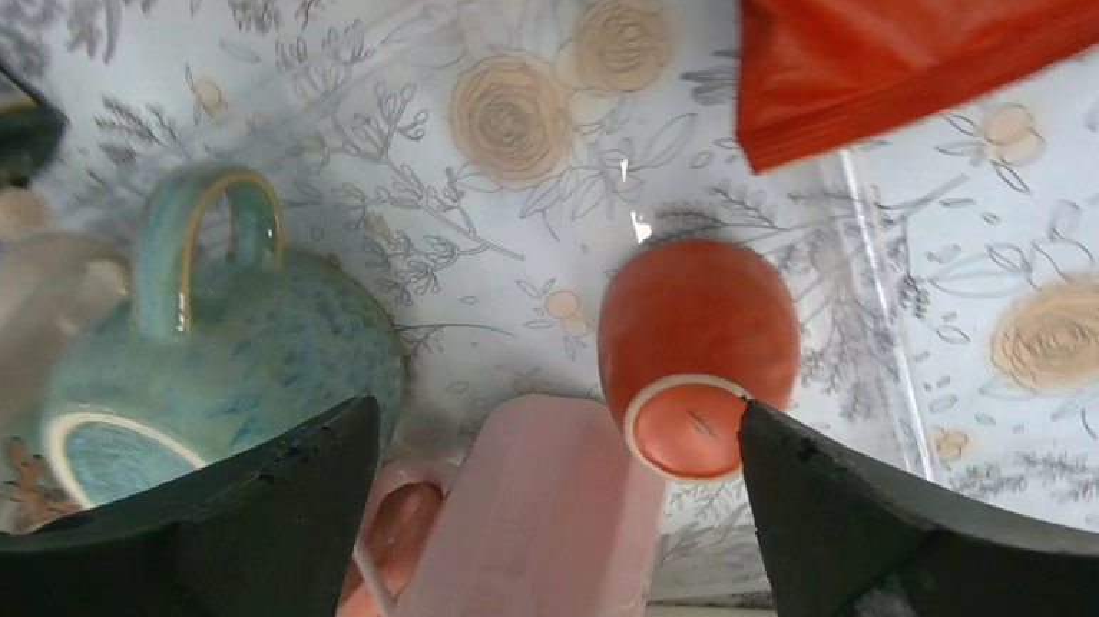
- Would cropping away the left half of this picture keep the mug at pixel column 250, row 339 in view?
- No.
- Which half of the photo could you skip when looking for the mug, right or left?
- Right.
